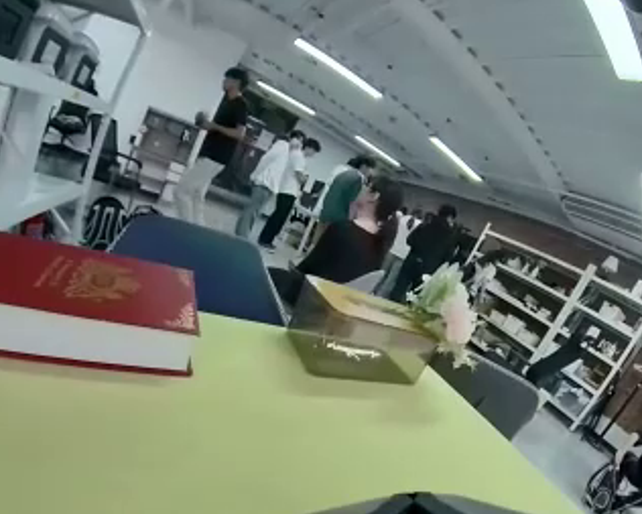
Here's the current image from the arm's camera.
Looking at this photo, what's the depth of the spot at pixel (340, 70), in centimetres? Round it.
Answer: Somewhere near 355 centimetres.
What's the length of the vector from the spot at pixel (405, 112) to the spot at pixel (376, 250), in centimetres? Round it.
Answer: Estimated: 396 centimetres.
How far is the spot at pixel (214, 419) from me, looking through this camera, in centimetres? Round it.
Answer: Roughly 25 centimetres.
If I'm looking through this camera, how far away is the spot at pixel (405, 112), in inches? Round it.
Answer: Close to 180 inches.
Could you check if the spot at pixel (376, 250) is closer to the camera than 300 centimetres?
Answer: Yes.
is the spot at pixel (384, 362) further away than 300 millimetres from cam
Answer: Yes.
